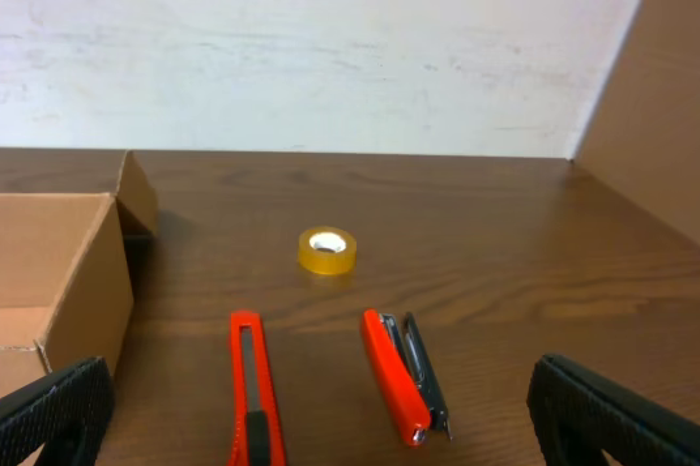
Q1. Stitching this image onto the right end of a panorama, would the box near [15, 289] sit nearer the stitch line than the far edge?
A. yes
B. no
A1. A.

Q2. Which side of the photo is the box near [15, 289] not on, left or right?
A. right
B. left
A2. A.

